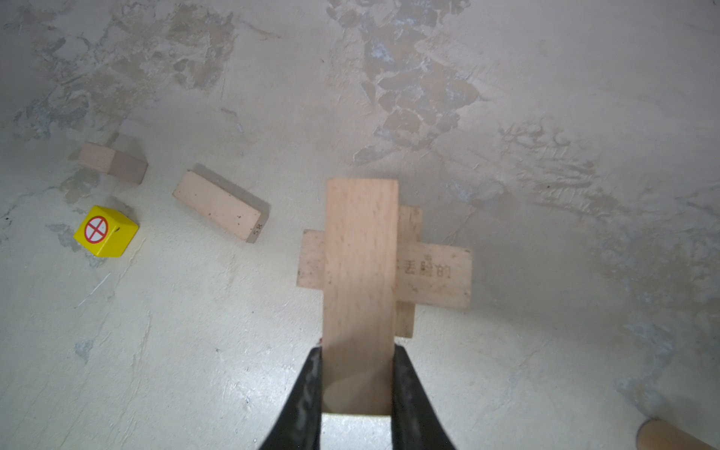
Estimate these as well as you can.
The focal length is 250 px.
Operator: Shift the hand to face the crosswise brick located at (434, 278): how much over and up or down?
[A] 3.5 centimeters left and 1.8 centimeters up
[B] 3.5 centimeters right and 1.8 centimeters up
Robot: B
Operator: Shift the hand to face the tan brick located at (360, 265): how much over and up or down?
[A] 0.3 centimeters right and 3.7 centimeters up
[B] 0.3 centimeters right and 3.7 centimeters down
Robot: A
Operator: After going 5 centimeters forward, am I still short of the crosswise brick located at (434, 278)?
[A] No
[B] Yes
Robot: A
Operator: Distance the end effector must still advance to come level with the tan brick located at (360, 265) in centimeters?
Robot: 0.8 centimeters
